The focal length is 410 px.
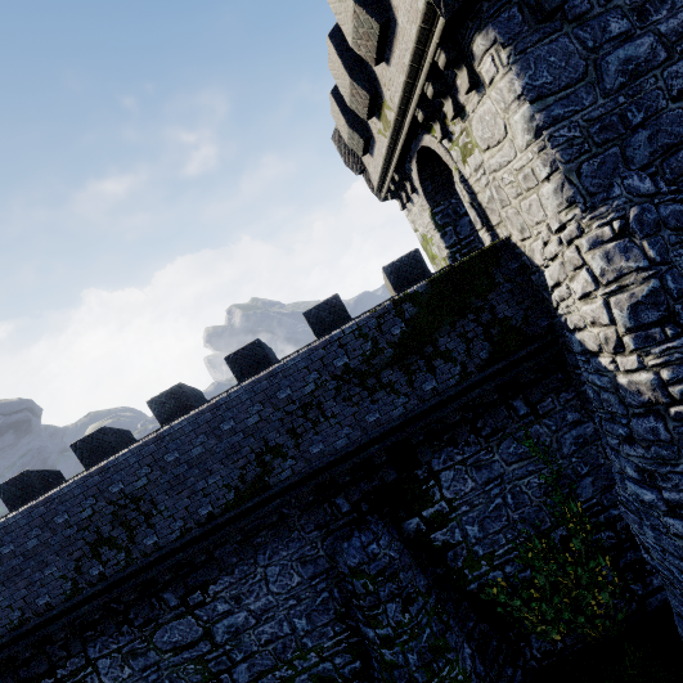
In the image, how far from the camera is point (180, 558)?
9.67 meters

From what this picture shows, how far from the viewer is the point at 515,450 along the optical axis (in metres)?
10.0

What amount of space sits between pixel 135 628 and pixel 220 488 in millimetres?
4600

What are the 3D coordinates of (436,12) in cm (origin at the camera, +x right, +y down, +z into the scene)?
(156, -533, 696)

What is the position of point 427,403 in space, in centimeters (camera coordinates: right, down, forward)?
(200, 145, 942)

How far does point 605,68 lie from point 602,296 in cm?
353

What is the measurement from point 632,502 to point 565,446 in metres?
2.04

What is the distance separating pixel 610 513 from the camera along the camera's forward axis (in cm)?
1009

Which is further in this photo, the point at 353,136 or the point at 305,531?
the point at 353,136

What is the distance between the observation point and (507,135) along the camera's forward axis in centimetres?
749

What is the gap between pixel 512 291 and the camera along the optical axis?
9.35 m

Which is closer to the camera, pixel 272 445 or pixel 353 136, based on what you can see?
pixel 272 445

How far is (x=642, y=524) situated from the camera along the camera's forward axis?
810 centimetres

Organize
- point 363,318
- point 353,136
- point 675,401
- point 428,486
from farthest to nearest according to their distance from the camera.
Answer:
1. point 353,136
2. point 428,486
3. point 363,318
4. point 675,401

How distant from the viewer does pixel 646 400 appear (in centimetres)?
678

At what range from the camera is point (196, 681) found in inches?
404

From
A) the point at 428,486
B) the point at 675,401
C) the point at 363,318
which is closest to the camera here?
the point at 675,401

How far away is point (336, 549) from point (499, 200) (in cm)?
896

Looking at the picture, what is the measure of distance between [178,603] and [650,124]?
46.0 ft

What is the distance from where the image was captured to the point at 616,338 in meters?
6.75

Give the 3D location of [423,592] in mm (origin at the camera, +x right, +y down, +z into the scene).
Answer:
(1942, 5912, 9342)

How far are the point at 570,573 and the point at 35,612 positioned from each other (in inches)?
520

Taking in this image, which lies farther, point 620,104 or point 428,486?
point 428,486
